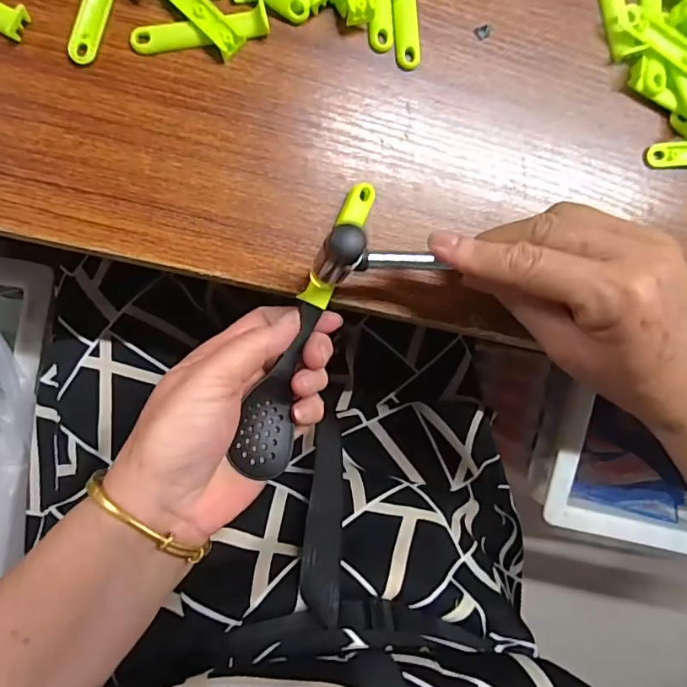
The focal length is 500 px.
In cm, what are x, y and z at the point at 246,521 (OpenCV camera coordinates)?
(-6.6, 12.0, 34.0)

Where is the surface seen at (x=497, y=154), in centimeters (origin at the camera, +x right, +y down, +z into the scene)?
(9.4, -11.7, 30.6)

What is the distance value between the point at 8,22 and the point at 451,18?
0.249m

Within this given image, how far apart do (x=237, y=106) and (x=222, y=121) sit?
0.041 feet

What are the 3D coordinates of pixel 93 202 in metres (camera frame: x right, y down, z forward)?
(-0.140, -0.079, 0.271)

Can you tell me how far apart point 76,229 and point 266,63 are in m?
0.144

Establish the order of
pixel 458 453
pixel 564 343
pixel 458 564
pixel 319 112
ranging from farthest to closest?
pixel 458 453, pixel 458 564, pixel 319 112, pixel 564 343

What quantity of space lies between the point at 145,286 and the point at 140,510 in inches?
9.46

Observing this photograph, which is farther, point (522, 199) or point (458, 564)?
point (458, 564)

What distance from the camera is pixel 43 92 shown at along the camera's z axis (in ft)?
0.864

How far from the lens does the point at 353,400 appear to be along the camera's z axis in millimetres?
442

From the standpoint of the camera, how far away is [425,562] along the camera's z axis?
1.145 ft

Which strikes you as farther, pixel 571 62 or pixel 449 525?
pixel 449 525

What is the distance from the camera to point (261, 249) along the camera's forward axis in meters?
0.287

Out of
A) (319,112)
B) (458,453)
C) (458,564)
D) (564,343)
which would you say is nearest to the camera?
(564,343)

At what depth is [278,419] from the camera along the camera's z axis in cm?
29.2

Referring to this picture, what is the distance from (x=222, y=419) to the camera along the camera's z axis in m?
0.238

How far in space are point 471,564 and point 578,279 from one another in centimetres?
24.6

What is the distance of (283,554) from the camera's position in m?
0.322

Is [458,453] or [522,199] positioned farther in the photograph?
[458,453]

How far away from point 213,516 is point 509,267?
18.8 centimetres

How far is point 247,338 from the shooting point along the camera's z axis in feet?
0.845

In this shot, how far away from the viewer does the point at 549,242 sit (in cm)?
24.5
